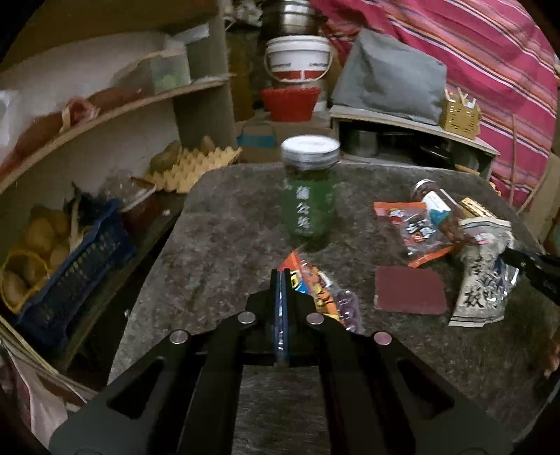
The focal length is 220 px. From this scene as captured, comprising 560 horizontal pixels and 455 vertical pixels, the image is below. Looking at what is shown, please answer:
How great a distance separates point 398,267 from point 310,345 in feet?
0.624

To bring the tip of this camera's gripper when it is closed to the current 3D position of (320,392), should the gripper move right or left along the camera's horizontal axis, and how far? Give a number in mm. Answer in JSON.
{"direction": "right", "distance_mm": 33}

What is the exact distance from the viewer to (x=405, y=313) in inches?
7.19

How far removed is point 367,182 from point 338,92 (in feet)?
2.267

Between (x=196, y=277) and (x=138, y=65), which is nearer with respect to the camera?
(x=196, y=277)

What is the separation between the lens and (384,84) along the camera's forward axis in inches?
25.88

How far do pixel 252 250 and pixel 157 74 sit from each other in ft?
1.711

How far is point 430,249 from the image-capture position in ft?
0.703

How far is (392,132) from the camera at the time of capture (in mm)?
790

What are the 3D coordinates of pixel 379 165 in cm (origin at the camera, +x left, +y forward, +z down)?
(-21.5, 42.3, -12.5)

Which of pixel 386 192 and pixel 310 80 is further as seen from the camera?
pixel 310 80

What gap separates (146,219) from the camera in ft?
1.530

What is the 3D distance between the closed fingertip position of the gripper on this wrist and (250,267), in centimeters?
12.2

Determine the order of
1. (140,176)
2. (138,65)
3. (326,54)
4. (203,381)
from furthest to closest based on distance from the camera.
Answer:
(326,54) > (140,176) > (138,65) > (203,381)

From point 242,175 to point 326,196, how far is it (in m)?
0.241

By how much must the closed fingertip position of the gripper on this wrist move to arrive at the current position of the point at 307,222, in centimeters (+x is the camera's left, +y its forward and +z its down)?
(-3.1, 10.6, -3.6)

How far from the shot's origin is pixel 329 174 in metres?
0.210

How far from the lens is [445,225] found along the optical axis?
233 mm

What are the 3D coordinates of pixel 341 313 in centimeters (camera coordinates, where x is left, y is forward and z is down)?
(-5.7, 18.4, 8.4)

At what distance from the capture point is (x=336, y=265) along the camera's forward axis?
244mm

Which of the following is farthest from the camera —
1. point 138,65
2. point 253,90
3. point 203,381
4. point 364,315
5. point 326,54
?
point 253,90

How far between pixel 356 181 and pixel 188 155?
2.028 ft

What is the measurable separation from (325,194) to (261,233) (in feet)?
0.367

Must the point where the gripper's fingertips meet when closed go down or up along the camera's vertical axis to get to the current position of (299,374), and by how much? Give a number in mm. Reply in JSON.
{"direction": "down", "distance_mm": 92}

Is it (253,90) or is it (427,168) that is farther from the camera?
(253,90)

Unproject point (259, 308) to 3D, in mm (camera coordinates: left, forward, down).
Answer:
(9, 90, 38)

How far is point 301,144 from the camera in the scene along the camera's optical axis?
0.208m
